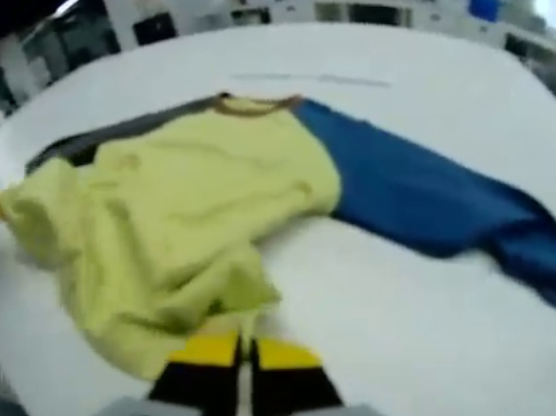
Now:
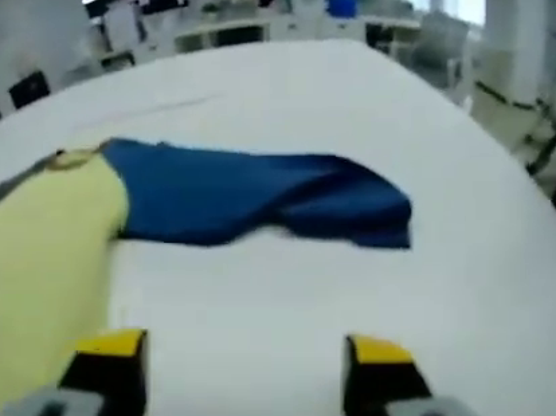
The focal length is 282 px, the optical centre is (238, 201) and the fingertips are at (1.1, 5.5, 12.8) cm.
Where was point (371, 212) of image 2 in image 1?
out of view
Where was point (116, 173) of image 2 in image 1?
[315, 138]
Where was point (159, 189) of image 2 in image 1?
[369, 173]
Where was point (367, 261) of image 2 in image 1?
[553, 320]
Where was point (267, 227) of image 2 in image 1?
[480, 254]
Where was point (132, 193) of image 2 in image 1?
[339, 168]
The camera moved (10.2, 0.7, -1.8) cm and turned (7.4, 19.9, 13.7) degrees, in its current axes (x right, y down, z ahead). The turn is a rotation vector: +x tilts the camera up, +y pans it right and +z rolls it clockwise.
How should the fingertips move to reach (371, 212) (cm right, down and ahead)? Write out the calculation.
In image 1: out of view, so can't triangulate
Estimated depth: about 18.5 cm
Right of the camera: about 9.5 cm
Down from the camera: about 0.8 cm
From the fingertips = (right, down, depth) - fingertips = (9.5, 0.8, 18.5) - (1.1, 5.5, 12.8) = (8.4, -4.7, 5.7) cm
Is that point where the fingertips would close? no
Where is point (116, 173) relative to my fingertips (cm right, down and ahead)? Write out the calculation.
In image 1: (315, 138)
Lens distortion: too large to triangulate
Estimated depth: about 28.3 cm
Right of the camera: about -13.2 cm
Down from the camera: about -3.0 cm
From the fingertips = (right, down, depth) - fingertips = (-13.2, -3.0, 28.3) - (1.1, 5.5, 12.8) = (-14.3, -8.5, 15.5) cm
Is that point where the fingertips would close? no
